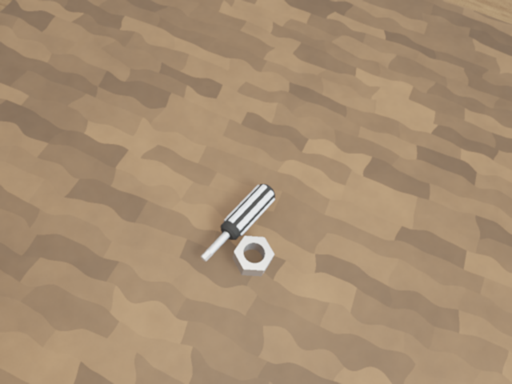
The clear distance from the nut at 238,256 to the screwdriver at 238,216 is 0.5 centimeters.
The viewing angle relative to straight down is 30 degrees.
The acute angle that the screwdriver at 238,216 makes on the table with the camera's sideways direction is 51 degrees.
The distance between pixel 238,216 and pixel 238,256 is 4.6 centimeters.
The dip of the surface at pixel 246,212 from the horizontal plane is 8 degrees.
